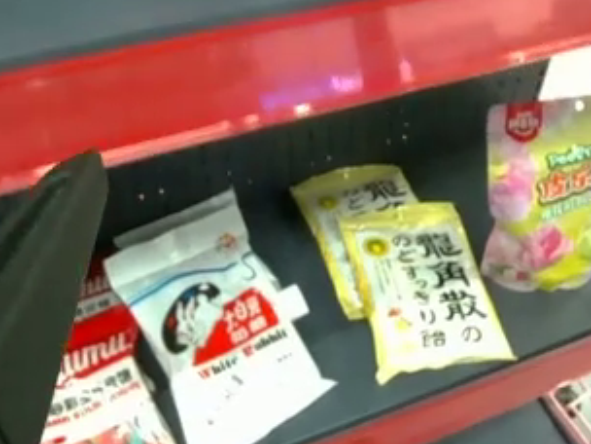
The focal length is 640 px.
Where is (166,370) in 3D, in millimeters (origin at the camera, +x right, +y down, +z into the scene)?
(-116, 134, 575)

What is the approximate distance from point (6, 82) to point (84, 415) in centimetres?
38.7

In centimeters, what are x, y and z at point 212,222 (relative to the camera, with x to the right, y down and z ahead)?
(-8.2, 0.2, 63.7)

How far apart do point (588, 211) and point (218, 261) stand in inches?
14.01

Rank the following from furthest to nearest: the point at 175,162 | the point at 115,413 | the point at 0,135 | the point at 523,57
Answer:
1. the point at 175,162
2. the point at 115,413
3. the point at 523,57
4. the point at 0,135

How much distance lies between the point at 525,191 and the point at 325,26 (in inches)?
15.20

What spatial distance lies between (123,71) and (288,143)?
0.475m

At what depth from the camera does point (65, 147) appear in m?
0.233

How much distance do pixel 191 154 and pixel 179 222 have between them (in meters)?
0.077

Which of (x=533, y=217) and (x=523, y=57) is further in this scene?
(x=533, y=217)

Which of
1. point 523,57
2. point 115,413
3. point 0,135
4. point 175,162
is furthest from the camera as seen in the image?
point 175,162

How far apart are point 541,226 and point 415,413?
0.689 ft

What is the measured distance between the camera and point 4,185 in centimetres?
23.1

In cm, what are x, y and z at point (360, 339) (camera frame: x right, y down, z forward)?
(6.3, 11.4, 61.4)

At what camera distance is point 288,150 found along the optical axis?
2.322ft

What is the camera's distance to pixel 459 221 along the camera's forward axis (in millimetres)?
690

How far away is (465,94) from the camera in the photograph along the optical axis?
746 mm

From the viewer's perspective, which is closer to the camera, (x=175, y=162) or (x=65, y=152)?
(x=65, y=152)

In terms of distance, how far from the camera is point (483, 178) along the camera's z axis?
75.8 cm

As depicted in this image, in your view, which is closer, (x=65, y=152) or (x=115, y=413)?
(x=65, y=152)

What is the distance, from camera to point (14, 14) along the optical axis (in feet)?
0.796

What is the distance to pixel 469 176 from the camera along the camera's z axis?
2.493 ft

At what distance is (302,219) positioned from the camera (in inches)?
28.10
